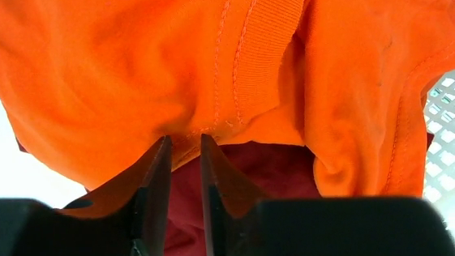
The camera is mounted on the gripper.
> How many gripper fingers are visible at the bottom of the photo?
Two gripper fingers are visible.
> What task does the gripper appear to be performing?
The gripper appears to be picking up or handling pieces of cloth.
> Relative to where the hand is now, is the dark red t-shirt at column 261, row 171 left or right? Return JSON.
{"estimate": "right"}
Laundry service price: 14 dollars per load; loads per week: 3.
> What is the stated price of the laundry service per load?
The stated price is 14 dollars per load.
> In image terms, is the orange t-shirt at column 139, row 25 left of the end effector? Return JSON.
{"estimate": true}
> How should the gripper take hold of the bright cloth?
Pinch a fold gently and lift slowly.
